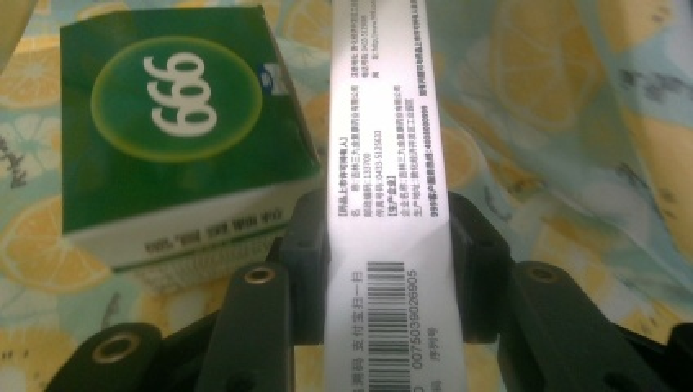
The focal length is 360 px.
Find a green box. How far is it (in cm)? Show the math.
Location: (192, 167)
Endpoints: (63, 153), (312, 145)
Size in pixels = √((312 - 63)² + (153 - 145)²) = 249 px
Physical size ≈ 7.6 cm
Distance = focal length × physical size / size in pixels = 360 × 7.6 / 249 = 11.0 cm
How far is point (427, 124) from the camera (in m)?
0.10
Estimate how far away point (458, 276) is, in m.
0.08
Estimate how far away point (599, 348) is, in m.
0.05
